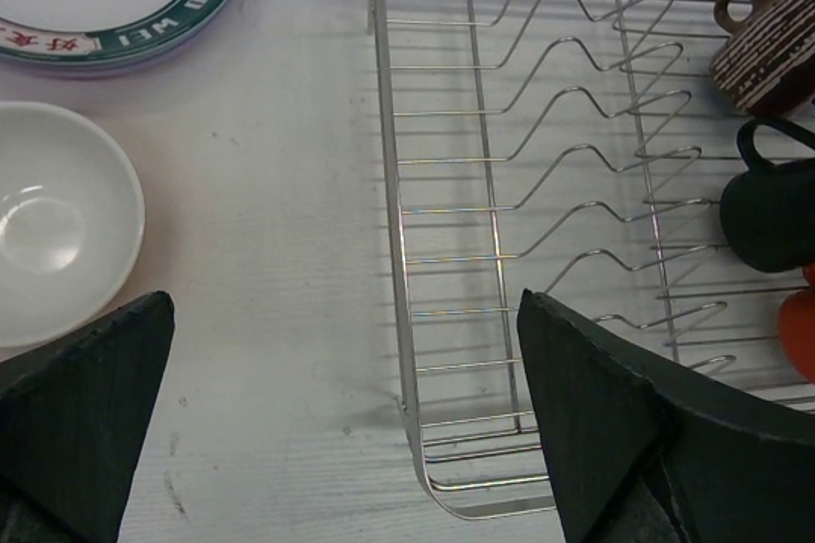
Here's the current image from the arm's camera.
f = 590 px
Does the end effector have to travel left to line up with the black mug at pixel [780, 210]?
no
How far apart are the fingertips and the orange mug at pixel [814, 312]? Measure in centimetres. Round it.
35
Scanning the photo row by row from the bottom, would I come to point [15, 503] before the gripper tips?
yes
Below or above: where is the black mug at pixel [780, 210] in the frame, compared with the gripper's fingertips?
above
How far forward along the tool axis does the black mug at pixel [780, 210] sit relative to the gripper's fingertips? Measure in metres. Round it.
0.16
